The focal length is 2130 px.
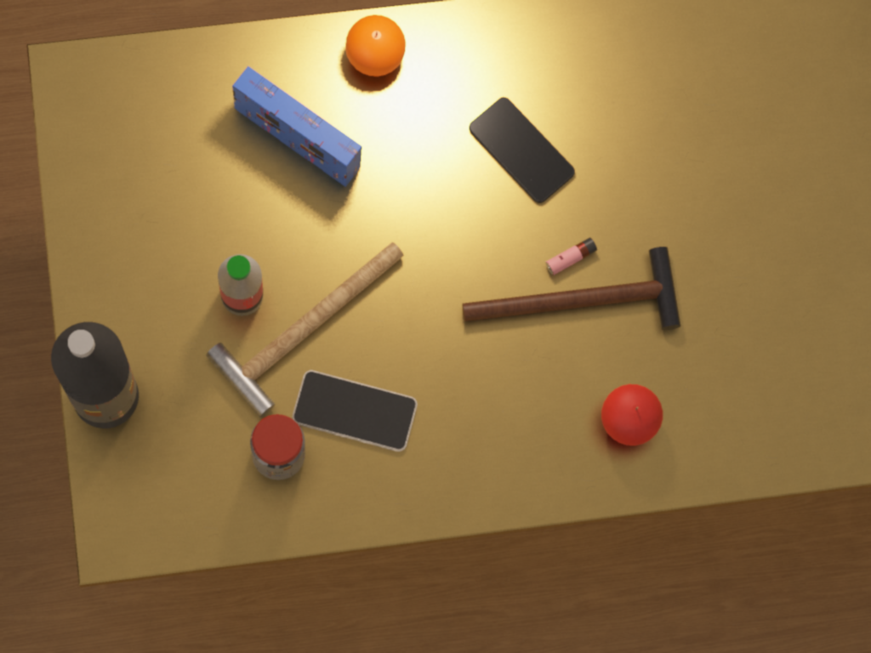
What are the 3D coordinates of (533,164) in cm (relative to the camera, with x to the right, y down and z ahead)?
(13.4, -22.2, 291.8)

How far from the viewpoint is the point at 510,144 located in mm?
2922

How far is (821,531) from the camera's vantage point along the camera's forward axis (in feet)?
11.369

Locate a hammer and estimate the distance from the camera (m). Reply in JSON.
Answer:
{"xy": [592, 297], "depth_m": 2.860}

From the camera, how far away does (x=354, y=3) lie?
3.636 meters

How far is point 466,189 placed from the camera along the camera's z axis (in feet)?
9.555

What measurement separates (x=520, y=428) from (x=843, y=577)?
86.4cm

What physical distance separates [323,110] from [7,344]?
0.829m

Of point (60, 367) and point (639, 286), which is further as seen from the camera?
point (639, 286)

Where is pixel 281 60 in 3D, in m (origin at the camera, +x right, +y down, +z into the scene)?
(-0.212, -0.367, 2.941)

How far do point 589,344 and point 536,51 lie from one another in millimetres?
424

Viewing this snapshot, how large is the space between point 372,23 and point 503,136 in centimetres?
23.6

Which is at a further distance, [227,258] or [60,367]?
[227,258]

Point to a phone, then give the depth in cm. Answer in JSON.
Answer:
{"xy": [521, 150], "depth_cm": 292.2}

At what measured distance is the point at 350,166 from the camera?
111.63 inches

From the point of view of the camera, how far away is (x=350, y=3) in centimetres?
363.6

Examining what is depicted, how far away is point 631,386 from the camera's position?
279.8 centimetres

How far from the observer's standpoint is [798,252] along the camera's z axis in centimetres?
291.8
